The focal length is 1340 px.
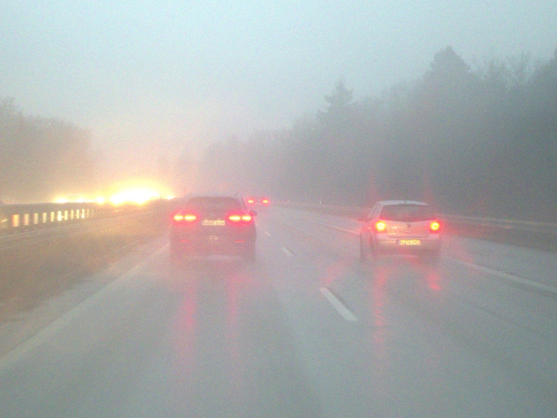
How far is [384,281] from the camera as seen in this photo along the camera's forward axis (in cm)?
2959

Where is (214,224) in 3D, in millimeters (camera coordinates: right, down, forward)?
(-1320, 304, 27445)

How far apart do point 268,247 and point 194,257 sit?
153 cm

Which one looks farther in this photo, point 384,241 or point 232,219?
point 384,241

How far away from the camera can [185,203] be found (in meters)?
27.4

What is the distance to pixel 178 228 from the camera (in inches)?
1072

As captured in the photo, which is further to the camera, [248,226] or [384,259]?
[384,259]

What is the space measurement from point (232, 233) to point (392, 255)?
412 centimetres

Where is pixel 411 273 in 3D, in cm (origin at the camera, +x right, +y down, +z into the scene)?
(292, 141, 2953)

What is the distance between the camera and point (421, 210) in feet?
97.6

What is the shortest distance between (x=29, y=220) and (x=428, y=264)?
8.81 metres

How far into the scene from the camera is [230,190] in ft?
89.9

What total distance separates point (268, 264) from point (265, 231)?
74 centimetres

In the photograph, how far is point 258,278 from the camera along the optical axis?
2768cm

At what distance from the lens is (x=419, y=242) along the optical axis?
2961 cm

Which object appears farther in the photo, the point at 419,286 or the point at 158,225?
the point at 419,286

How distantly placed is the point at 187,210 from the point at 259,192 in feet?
5.00

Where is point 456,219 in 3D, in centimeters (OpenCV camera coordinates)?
(393, 24, 2972)

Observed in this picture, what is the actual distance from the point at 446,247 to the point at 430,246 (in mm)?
414

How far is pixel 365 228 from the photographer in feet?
97.7

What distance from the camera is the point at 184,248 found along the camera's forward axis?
1080 inches
